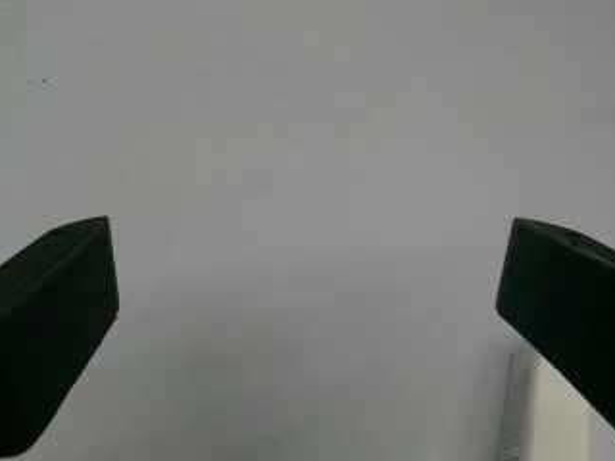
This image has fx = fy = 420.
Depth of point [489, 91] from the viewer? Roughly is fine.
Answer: The distance between the camera and point [489, 91] comes out to 0.30 m.
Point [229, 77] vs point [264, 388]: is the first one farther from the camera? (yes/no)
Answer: Yes
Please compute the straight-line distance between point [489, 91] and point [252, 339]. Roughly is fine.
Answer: As the crow flies, point [489, 91] to point [252, 339] is 0.25 m.
